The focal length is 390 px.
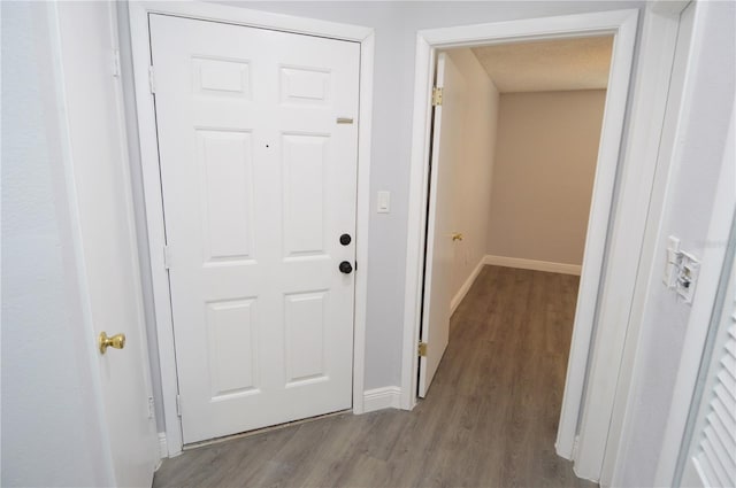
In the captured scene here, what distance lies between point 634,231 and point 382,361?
1.36m

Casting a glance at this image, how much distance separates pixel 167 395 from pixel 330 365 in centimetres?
78

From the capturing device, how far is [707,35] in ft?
2.93

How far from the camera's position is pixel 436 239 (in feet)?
7.14

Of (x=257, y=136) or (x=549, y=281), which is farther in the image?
(x=549, y=281)

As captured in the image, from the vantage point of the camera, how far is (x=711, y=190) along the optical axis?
83 cm

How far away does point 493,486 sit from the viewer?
1.70 meters

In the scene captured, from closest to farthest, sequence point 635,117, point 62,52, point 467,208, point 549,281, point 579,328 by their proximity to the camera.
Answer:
point 62,52
point 635,117
point 579,328
point 467,208
point 549,281

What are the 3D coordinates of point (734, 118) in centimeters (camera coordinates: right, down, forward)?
(71, -24, 75)

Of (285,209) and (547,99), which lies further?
(547,99)

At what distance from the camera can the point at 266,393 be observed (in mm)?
1962

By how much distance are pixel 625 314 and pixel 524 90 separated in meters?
4.01

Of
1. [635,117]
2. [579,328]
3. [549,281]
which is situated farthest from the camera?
[549,281]

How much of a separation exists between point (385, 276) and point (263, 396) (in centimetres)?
87

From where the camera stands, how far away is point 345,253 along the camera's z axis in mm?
1964

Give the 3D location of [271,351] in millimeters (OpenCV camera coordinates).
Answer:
(-478, 538, 1926)

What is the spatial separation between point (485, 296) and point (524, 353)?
1.26 m

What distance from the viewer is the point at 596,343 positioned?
1693 millimetres

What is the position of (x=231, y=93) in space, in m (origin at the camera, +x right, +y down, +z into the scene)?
(-0.57, -0.63, 1.61)

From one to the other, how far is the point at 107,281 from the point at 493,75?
402 centimetres

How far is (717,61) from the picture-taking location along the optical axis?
0.85m

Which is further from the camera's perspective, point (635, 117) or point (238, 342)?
point (238, 342)

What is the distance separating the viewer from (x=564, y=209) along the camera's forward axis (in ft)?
16.4
